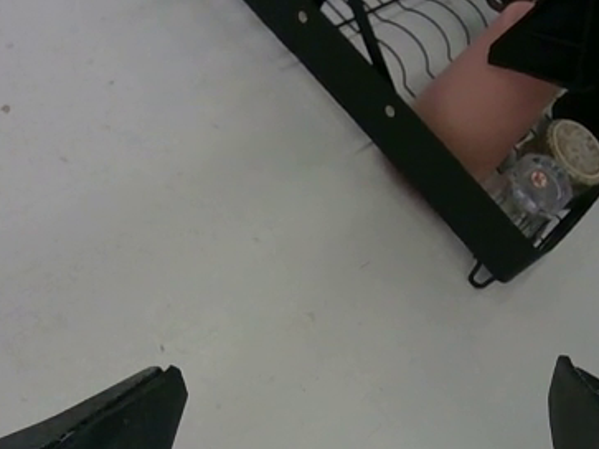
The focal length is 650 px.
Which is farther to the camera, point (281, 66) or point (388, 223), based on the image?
point (281, 66)

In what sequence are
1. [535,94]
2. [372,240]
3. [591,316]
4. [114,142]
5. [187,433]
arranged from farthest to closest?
1. [591,316]
2. [372,240]
3. [114,142]
4. [535,94]
5. [187,433]

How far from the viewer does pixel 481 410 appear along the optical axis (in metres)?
0.443

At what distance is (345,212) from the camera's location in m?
0.489

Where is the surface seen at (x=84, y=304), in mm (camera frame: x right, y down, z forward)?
(-123, 47, 390)

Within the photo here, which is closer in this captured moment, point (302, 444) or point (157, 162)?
point (302, 444)

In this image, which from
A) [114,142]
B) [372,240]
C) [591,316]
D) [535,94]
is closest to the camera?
[535,94]

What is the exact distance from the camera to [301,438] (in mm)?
390

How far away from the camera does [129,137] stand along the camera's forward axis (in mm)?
457

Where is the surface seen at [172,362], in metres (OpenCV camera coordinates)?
(-0.075, 0.082, 0.389)

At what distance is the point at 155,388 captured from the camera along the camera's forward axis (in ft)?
0.453

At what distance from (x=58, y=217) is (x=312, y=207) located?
0.169 meters

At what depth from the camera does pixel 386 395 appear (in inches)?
16.69

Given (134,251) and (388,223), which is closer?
(134,251)

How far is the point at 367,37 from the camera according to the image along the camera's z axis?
0.473m

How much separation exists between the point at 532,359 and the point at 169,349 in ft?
0.907

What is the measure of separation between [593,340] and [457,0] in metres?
0.367

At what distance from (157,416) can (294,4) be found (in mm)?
405

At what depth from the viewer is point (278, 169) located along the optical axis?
487mm

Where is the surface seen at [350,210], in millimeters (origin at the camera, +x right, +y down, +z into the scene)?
(39, -10, 491)

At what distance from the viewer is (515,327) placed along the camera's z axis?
0.491m

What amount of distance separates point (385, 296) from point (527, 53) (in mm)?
190

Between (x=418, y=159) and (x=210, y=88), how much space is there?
0.163m
